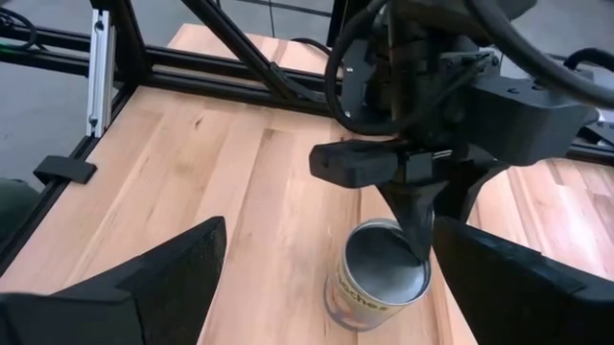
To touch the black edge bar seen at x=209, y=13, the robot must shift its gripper 12.4cm left, 10.5cm up and 30.9cm forward.
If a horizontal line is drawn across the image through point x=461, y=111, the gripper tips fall below it.
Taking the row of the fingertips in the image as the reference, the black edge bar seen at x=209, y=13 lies above it.
